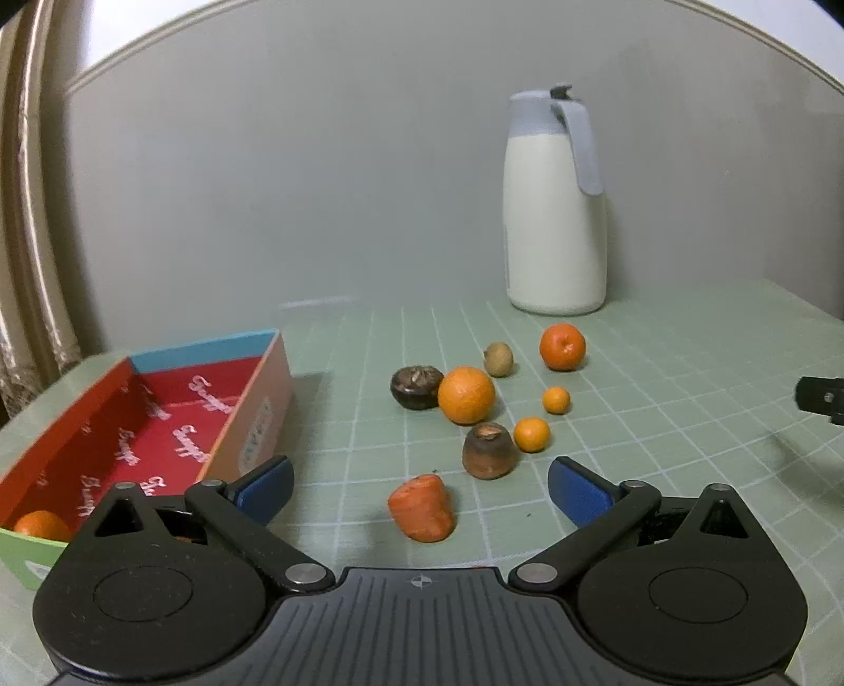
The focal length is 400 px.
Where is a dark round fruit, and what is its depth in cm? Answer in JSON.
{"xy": [415, 386], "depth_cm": 27.2}
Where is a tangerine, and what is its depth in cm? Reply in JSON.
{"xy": [562, 346], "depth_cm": 29.4}
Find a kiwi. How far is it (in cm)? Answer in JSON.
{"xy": [497, 359], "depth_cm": 30.1}
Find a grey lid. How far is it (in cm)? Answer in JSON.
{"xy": [533, 114], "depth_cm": 34.4}
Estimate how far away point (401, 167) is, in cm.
47.0
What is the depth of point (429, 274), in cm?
52.7
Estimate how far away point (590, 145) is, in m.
0.306
